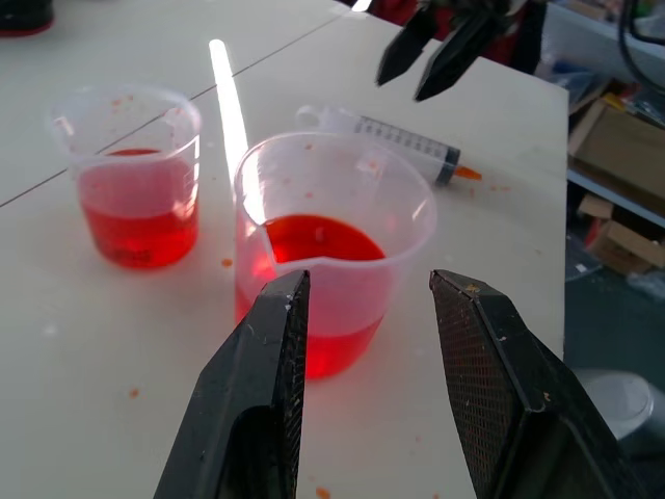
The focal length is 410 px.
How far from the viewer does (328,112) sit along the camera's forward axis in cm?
39.9

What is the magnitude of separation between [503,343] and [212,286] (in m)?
0.222

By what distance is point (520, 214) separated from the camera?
38.6 centimetres

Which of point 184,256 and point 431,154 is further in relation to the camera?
point 431,154

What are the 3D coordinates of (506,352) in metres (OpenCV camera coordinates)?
(0.028, 0.016, 0.065)

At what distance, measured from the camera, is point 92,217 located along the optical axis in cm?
23.0

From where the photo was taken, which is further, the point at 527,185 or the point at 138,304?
the point at 527,185

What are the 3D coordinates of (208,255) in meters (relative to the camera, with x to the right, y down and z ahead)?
(-0.083, 0.002, 0.279)

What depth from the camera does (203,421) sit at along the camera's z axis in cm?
6.0

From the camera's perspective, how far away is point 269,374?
2.48 inches

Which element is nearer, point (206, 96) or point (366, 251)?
point (366, 251)

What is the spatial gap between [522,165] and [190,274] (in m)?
0.369

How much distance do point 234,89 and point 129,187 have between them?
257 millimetres

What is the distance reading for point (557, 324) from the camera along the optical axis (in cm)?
30.0

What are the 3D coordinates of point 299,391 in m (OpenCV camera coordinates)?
(-0.006, 0.026, 0.076)

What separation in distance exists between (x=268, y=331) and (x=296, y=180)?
167mm

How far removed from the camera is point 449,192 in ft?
1.267

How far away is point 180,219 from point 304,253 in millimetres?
81

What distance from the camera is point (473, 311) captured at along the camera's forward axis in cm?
7.5

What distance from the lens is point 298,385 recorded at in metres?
0.075

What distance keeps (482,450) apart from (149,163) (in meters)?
0.204

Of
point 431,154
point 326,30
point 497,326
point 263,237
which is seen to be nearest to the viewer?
point 497,326

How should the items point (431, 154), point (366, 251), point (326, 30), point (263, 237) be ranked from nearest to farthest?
1. point (263, 237)
2. point (366, 251)
3. point (431, 154)
4. point (326, 30)
